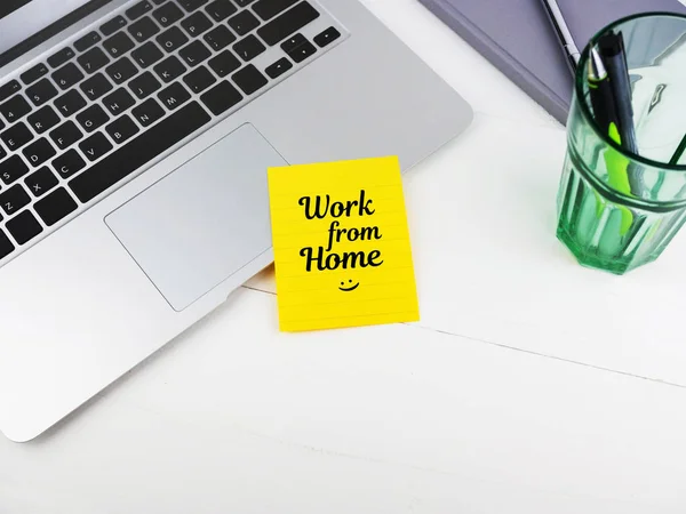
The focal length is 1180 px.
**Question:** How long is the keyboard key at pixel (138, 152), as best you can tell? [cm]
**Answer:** 8.9

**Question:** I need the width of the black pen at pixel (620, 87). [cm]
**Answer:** 0.9

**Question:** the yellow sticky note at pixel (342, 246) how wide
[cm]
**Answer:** 7.6

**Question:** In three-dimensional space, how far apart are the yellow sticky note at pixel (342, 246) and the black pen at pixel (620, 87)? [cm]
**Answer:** 18.0

